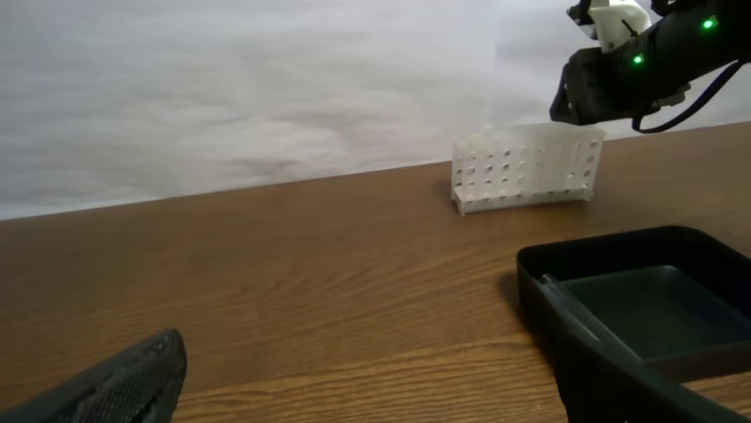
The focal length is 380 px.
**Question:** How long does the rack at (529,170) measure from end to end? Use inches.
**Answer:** 7.3

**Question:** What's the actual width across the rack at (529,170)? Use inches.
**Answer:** 4.1

